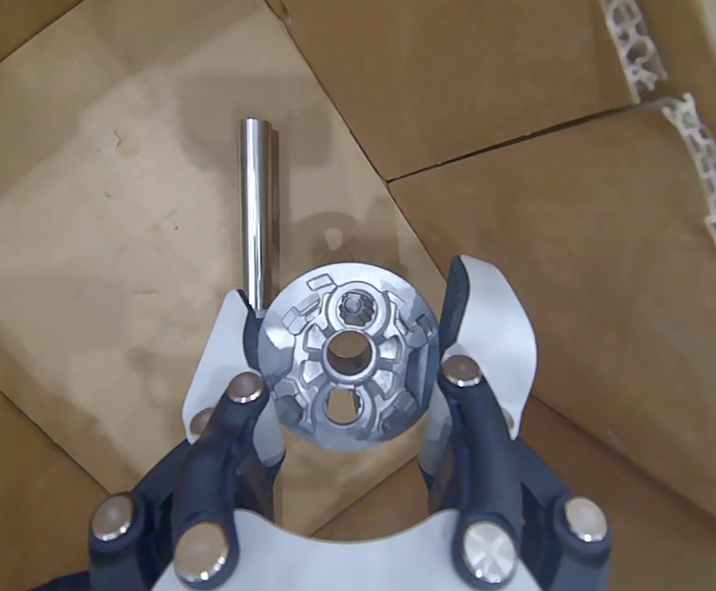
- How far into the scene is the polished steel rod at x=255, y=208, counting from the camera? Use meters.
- It's about 0.170 meters away.
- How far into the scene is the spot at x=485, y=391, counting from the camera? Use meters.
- It's about 0.084 meters away.
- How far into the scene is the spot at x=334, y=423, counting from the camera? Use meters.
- It's about 0.113 meters away.
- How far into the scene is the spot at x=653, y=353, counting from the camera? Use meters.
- It's about 0.100 meters away.
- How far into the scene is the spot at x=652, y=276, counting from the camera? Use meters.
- It's about 0.083 meters away.
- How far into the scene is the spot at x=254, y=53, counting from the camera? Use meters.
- It's about 0.173 meters away.
